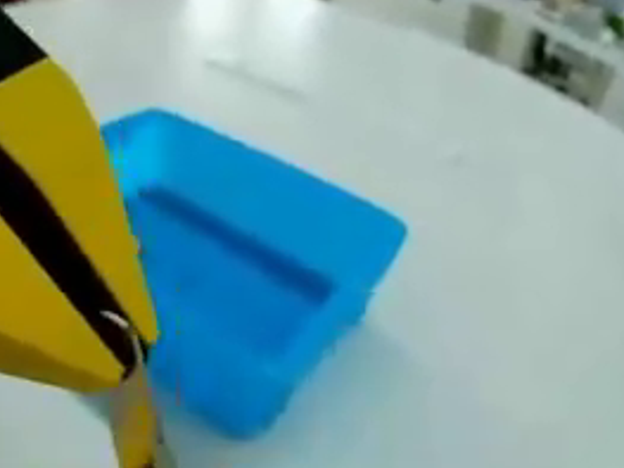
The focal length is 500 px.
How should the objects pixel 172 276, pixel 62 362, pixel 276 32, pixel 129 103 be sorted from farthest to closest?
pixel 276 32
pixel 129 103
pixel 172 276
pixel 62 362

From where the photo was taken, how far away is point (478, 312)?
29.3cm

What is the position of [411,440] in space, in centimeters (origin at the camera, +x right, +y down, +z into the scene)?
(5.0, 8.9, 21.0)

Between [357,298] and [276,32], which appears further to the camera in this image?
[276,32]

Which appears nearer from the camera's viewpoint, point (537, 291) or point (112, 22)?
point (537, 291)

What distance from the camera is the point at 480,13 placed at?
2.427 meters

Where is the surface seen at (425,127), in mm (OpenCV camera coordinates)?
(124, -109, 514)

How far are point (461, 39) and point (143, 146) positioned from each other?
242.3 centimetres

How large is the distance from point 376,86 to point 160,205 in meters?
0.369

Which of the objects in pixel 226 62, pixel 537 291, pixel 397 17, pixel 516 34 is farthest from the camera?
pixel 516 34

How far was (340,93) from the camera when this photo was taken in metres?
0.533

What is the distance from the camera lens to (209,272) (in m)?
0.260

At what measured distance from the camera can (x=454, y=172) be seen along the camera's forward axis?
1.444 feet

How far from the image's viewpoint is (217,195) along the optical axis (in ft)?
0.944

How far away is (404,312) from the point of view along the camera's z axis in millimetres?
277

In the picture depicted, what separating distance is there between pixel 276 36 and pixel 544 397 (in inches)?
23.59

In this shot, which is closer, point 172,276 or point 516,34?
point 172,276

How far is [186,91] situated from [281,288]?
27.6 centimetres

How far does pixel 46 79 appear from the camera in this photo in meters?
0.068

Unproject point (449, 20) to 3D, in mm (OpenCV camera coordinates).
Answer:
(759, -1039, 2324)

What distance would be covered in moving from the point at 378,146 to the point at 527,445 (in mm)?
289

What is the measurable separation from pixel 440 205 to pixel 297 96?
7.85 inches

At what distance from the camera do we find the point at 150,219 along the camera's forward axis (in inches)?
11.19
